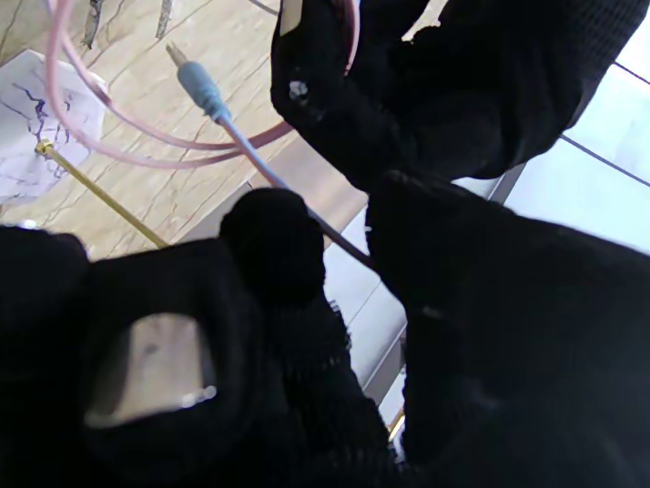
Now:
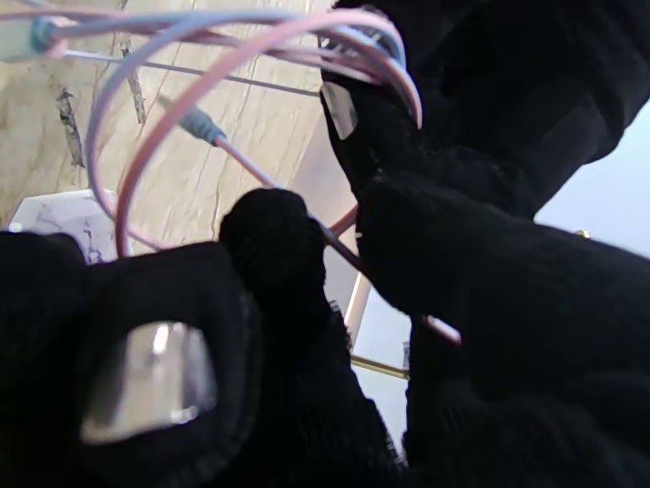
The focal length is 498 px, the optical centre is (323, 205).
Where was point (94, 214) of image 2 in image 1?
[81, 92]
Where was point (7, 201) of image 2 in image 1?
[12, 44]
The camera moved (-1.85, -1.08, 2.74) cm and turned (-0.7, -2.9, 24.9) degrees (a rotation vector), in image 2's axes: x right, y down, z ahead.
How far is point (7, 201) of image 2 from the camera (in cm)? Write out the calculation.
In image 1: (12, 44)
Lens distortion: small
Corrected for the turn = (12, 44) rotated by (0.7, 2.9, -24.9) degrees = (6, 179)
Parallax in y = 179 − 201 = -22 px
Pixels from centre = 179 − 205 = -26 px
Depth = (focal length × move down − pixels from centre × move ahead) ÷ parallax = (498 × (-1.08) − (-26) × 2.74) ÷ (-22) = (-537.84 − (-71.24)) ÷ (-22) = -466.6 ÷ (-22) = 21.2 cm
